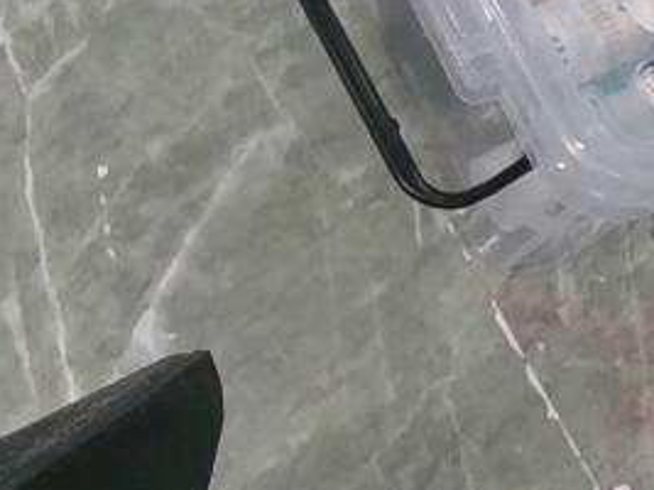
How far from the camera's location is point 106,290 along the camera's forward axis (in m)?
0.383

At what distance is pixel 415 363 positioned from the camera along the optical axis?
0.385m

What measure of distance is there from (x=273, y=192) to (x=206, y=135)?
0.031 meters

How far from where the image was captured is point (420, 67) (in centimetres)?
41.1

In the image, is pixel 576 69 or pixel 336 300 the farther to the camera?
pixel 336 300

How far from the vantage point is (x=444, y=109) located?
16.05 inches

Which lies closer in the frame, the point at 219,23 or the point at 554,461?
the point at 554,461

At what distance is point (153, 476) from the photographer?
0.437 ft

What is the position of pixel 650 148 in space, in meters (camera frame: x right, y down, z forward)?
(0.088, -0.027, 0.279)

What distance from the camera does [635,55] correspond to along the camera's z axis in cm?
28.7

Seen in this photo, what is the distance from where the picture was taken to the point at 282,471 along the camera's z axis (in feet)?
1.222

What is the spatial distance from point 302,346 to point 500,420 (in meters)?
0.076

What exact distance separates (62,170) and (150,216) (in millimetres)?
33

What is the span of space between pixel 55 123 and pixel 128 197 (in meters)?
0.036

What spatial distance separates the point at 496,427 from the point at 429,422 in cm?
2.4

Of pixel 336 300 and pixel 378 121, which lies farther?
pixel 336 300

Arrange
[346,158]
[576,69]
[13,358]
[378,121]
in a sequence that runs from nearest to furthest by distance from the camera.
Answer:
1. [576,69]
2. [378,121]
3. [13,358]
4. [346,158]

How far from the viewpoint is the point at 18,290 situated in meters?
0.380

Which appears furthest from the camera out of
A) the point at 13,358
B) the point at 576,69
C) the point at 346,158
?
the point at 346,158

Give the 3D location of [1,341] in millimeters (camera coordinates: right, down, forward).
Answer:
(-103, 32, 376)

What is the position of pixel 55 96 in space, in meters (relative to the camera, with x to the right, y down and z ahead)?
(-0.092, -0.052, 0.397)

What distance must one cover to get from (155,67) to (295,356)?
11.6 centimetres

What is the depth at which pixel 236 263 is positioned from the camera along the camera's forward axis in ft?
1.274
